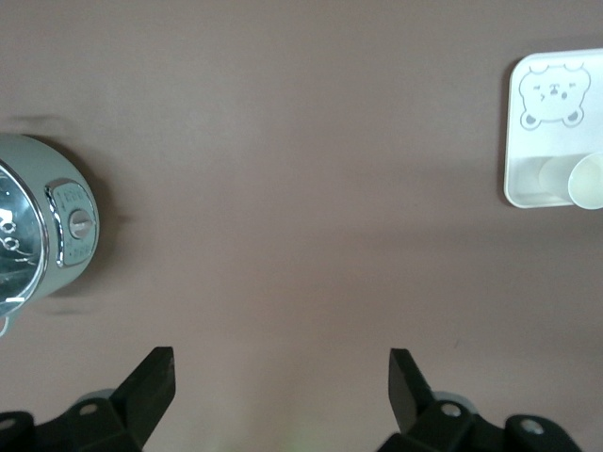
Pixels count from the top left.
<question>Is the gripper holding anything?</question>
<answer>No, it's empty.</answer>
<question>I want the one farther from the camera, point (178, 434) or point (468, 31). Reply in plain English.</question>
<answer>point (178, 434)</answer>
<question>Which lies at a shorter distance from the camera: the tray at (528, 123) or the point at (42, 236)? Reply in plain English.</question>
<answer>The point at (42, 236) is closest.</answer>
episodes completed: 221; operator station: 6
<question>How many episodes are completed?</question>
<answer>221 episodes</answer>
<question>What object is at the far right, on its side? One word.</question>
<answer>Cup</answer>
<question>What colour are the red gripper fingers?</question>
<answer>The gripper fingers are black, not red.</answer>
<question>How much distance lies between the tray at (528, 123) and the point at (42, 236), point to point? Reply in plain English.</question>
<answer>Just about 0.687 m.</answer>
